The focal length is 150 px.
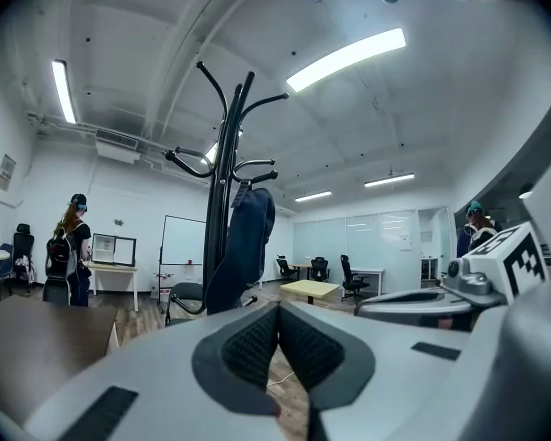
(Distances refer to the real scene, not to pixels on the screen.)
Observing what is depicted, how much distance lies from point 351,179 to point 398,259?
2.842m

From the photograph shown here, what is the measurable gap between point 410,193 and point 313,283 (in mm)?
4035

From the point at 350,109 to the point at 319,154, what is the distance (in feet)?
4.926

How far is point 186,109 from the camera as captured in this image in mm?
2188

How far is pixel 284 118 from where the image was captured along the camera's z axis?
265.4 cm

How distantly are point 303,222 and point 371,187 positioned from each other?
2624 mm

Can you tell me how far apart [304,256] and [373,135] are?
412.6cm

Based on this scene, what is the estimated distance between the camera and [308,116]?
2.564 metres

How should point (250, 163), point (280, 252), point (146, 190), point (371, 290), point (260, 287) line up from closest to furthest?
point (250, 163) < point (146, 190) < point (371, 290) < point (260, 287) < point (280, 252)

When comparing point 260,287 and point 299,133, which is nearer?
point 299,133

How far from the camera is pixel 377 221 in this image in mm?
3958

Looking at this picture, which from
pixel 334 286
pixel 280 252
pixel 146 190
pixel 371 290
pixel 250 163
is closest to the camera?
pixel 250 163

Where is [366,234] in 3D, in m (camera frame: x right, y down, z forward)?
(2.691, 0.399, 4.065)

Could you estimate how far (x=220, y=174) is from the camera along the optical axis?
321mm

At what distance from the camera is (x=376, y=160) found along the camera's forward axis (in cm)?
349.8

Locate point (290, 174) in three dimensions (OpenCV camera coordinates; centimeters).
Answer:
(48.5, -149.4, 477.2)

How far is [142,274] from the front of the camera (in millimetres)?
2485

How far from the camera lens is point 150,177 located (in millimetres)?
2767

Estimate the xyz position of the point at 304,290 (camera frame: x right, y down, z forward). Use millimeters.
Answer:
(364, 875, 1758)

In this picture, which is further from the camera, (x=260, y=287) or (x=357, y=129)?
(x=260, y=287)

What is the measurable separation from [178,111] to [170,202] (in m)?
1.968

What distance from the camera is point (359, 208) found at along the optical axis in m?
4.409

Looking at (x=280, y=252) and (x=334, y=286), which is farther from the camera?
(x=280, y=252)
